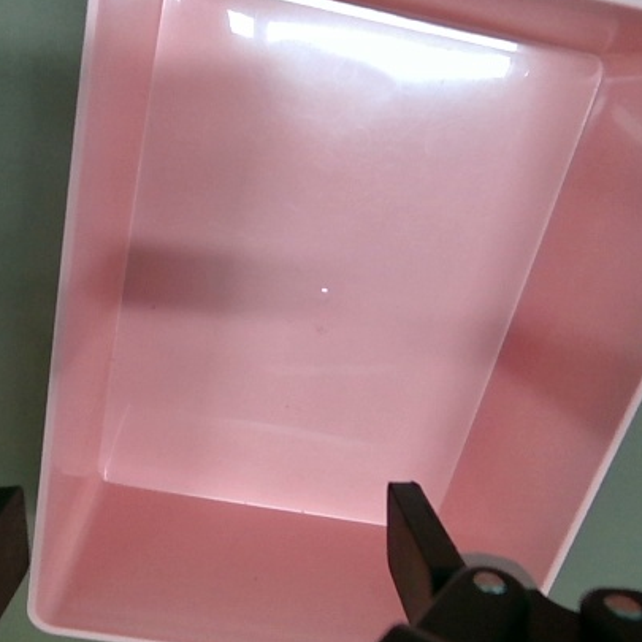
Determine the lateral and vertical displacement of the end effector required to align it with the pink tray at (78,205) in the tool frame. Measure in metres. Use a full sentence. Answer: To line the gripper up with the pink tray at (78,205) in its own frame, it should move 0.051 metres left and 0.076 metres up.
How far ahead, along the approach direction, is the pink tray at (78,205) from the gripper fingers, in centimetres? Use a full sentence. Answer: For the fingertips to be even with the pink tray at (78,205), the arm must advance 7.4 centimetres.
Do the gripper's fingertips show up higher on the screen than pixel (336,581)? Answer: Yes.
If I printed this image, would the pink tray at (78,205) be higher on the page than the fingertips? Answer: Yes.
